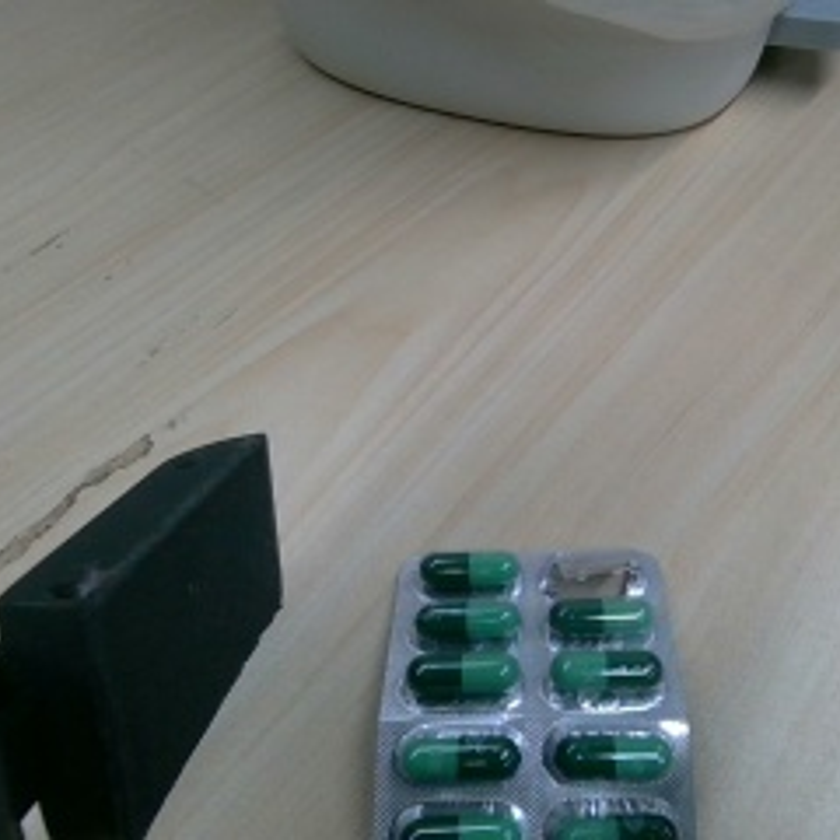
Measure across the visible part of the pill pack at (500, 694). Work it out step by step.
True span: about 5.9 cm
Edges: (383, 694), (680, 694)
Apparent span = 680 - 383 = 297 px
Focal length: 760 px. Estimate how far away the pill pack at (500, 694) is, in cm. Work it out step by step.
Depth = focal length * true span / apparent span = 760 * 5.9 / 297 = 15.1 cm
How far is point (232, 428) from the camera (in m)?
0.191
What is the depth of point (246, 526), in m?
0.091
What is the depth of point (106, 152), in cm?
24.7
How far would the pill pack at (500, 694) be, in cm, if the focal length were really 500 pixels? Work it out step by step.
Depth = focal length * true span / apparent span = 500 * 5.9 / 297 = 9.9 cm
